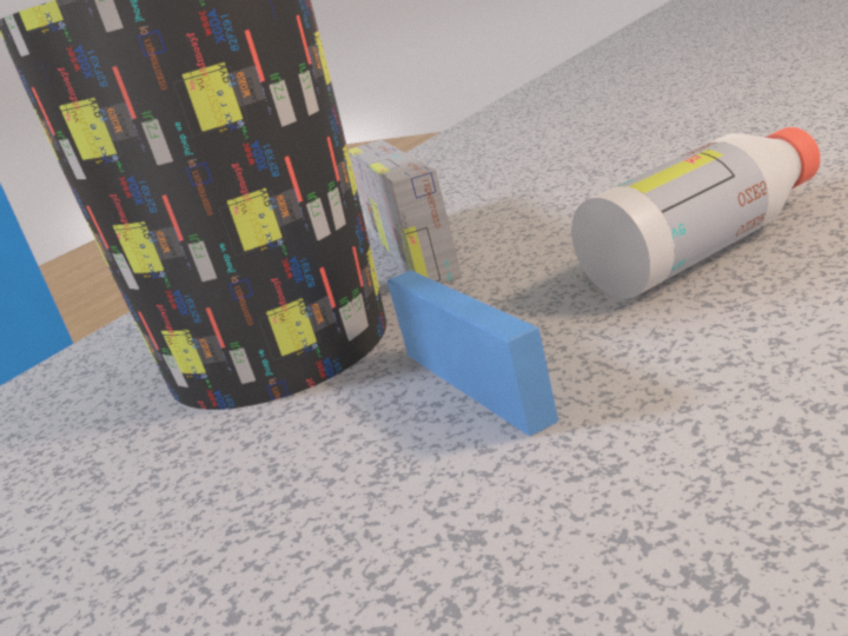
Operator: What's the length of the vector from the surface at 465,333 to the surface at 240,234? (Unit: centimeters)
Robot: 10
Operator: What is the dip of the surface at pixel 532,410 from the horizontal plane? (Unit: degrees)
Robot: 90
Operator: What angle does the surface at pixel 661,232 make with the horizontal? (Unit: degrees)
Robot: 73
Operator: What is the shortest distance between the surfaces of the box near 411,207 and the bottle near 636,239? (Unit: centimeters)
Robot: 8
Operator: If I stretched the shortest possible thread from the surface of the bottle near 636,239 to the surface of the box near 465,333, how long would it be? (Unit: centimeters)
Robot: 8
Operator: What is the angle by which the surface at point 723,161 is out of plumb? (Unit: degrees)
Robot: 56
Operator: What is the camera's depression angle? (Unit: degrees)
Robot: 22
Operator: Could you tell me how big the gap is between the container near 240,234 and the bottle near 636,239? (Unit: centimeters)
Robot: 10
